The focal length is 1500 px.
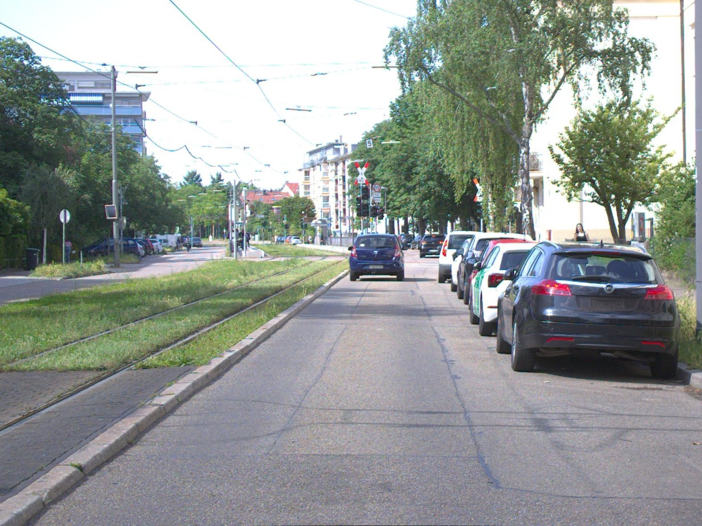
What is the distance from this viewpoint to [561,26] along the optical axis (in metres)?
42.7

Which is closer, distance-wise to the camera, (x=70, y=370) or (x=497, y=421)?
(x=497, y=421)

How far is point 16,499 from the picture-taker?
8.44 m

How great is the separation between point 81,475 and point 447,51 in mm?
36443

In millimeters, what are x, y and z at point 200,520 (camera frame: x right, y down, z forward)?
(-815, 1386, 8142)

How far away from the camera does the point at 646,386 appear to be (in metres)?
15.4

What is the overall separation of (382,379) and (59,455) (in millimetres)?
5823

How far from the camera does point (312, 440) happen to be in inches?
433

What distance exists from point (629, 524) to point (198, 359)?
8867mm

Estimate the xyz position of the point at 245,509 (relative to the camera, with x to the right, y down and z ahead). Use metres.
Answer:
(-0.59, 1.37, 8.44)

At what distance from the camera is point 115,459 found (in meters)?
9.95

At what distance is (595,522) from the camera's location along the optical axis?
8103mm

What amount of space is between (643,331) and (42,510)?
9034mm

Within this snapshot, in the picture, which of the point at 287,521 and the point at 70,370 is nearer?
the point at 287,521

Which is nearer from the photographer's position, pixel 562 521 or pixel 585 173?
pixel 562 521

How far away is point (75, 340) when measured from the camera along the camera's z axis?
63.3 feet

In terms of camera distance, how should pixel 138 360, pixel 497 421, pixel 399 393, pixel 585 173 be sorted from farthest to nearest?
pixel 585 173, pixel 138 360, pixel 399 393, pixel 497 421

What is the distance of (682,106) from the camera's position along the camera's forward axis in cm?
6811

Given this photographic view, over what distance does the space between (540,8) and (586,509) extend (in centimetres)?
3666

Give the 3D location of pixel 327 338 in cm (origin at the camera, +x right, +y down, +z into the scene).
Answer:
(-32, 103, 2055)

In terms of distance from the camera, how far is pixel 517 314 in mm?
19038

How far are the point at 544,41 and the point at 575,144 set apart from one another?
88.1 feet

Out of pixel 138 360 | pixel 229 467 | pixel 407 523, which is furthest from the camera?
pixel 138 360
